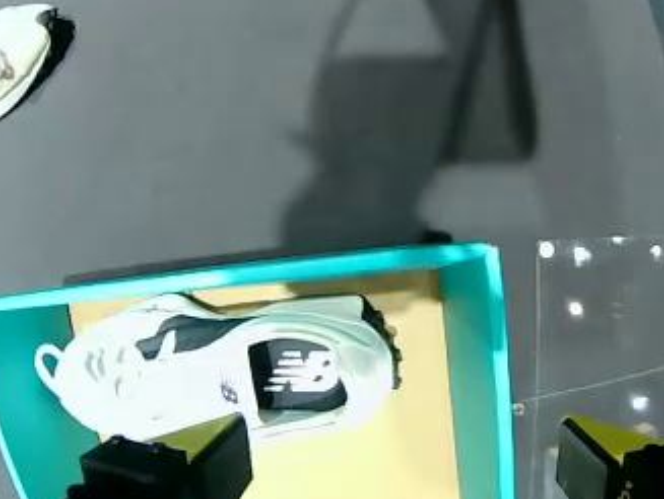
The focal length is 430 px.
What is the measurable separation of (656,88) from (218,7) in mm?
453

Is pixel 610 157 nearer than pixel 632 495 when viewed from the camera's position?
No

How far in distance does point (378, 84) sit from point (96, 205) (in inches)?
11.22

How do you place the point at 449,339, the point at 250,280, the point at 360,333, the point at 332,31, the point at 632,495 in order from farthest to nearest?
1. the point at 332,31
2. the point at 449,339
3. the point at 360,333
4. the point at 250,280
5. the point at 632,495

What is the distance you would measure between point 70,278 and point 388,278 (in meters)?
0.313

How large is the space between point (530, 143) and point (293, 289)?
24.1 centimetres

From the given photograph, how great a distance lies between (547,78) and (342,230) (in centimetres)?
23.6

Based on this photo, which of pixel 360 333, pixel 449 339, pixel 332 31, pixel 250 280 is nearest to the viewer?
pixel 250 280

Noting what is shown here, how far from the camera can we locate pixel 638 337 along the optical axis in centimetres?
33.5

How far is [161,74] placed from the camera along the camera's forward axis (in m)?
0.365

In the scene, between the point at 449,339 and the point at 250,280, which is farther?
the point at 449,339

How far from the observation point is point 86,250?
14.62 inches

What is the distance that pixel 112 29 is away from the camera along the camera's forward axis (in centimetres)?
37.0

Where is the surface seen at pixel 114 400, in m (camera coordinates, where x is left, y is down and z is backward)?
(0.171, 0.109, -0.284)

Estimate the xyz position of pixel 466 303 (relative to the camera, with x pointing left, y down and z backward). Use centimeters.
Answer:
(-8.6, 3.5, -26.7)

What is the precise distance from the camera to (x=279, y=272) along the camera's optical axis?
0.715 ft

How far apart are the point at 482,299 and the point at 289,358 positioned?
15.0cm

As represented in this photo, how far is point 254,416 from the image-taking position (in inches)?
9.99

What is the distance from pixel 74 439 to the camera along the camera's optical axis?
0.329 meters

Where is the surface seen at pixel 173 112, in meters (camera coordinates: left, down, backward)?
(0.150, -0.124, -0.364)

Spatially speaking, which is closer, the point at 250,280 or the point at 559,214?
the point at 250,280

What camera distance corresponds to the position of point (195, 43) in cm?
36.3

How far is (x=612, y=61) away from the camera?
33.5 cm
